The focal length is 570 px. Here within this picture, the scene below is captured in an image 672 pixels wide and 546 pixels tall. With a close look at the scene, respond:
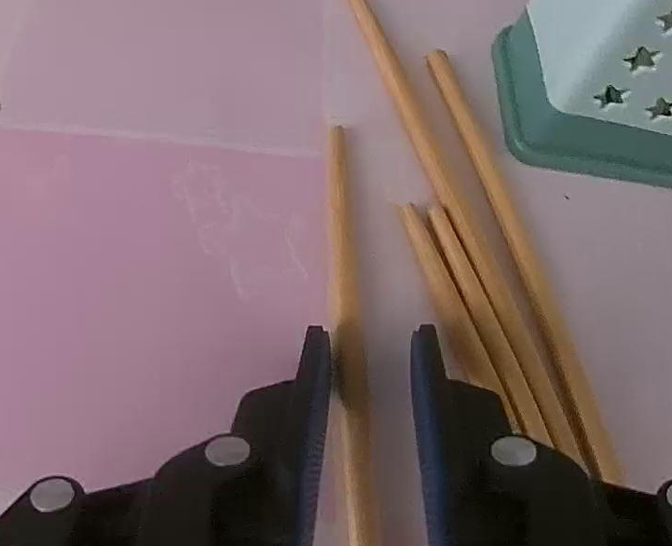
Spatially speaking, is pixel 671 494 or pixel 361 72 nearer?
pixel 671 494

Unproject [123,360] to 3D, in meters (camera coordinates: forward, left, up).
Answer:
(0.120, 0.047, -0.020)

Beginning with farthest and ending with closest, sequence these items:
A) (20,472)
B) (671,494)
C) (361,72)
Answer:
1. (361,72)
2. (20,472)
3. (671,494)

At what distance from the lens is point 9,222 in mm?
125

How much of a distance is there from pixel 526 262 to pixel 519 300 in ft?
0.033

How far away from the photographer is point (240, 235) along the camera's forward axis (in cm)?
13.6

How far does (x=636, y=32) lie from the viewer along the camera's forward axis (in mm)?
111

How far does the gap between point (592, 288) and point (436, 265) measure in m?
0.048

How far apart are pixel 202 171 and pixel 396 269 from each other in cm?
5.4

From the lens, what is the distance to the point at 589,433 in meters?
0.129

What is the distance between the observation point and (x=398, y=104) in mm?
157

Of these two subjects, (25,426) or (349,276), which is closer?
(25,426)

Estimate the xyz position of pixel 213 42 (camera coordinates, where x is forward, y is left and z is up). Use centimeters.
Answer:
(15.6, 3.7, 6.7)

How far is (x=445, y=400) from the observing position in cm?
9.3

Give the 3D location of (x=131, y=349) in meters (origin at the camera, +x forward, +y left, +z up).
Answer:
(0.122, 0.045, -0.018)

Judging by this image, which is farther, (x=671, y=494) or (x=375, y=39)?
(x=375, y=39)

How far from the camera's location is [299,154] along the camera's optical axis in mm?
147

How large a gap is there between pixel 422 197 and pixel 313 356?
6.0 cm

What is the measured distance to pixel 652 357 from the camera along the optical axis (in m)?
0.144

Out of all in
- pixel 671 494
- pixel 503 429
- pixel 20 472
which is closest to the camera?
pixel 671 494

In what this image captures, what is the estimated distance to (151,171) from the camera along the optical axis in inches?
5.42

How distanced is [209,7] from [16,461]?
0.138m
